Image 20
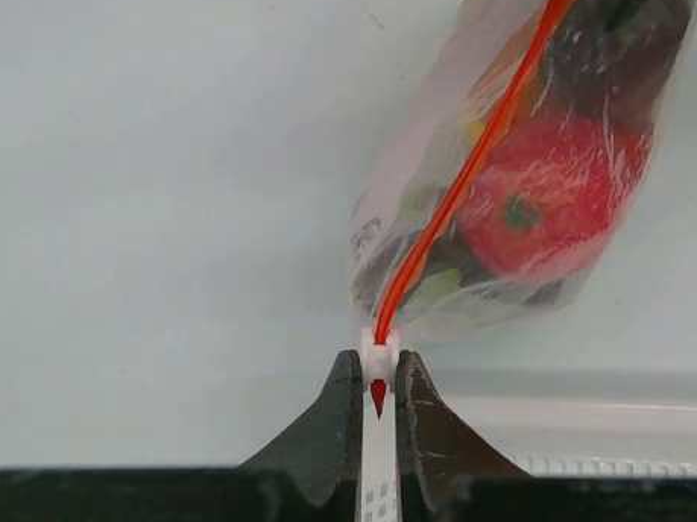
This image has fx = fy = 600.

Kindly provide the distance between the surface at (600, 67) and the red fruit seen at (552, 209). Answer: 46 millimeters
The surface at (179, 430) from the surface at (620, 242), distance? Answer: 326 millimeters
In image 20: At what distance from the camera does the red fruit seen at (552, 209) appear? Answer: 189 millimeters
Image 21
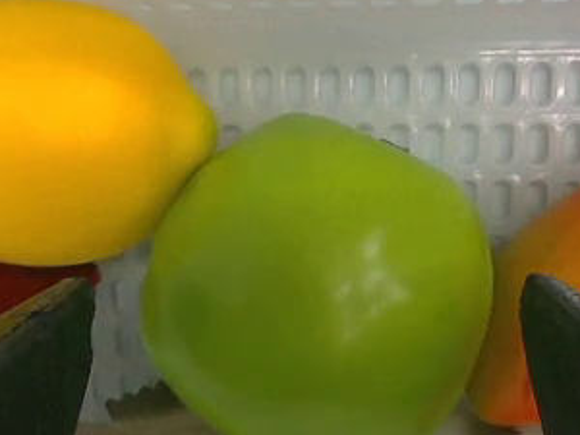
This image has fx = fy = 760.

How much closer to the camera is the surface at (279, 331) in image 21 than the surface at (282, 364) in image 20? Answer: 251 millimeters
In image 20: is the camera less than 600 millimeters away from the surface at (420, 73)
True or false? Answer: true
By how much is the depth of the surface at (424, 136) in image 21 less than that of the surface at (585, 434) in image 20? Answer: 120 millimeters
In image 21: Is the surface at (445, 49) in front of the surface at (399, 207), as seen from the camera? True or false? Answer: false
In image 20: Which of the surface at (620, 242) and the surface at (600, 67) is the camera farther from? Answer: the surface at (620, 242)
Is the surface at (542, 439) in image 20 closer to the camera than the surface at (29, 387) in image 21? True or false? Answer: false
